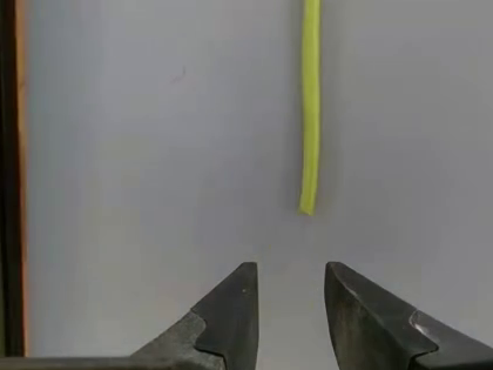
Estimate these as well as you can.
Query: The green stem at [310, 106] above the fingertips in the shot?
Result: yep
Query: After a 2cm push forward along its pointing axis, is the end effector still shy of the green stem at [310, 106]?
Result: nope
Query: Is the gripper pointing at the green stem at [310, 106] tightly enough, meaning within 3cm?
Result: nope
